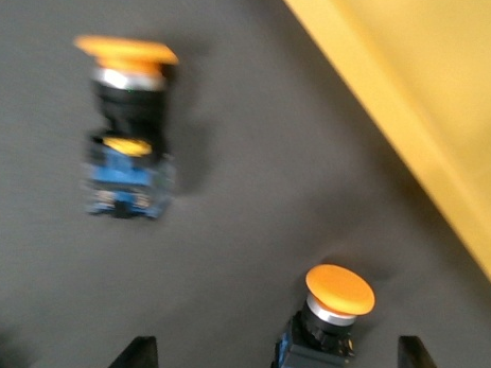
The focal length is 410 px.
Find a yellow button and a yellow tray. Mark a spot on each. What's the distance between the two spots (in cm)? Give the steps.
Yellow button: at (337, 286), depth: about 21.8 cm
Yellow tray: at (488, 60), depth: about 20.6 cm
Offset in the image plane: about 13.8 cm
Depth offset = 21.8 - 20.6 = 1.2 cm
Distance = sqrt(offset in the image plane^2 + depth offset^2) = sqrt(13.8^2 + 1.2^2) = 13.9 cm
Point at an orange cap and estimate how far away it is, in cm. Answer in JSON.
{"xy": [125, 55], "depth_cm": 17.1}
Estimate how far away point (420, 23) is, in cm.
19.8
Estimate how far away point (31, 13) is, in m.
0.188
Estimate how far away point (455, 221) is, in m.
0.203
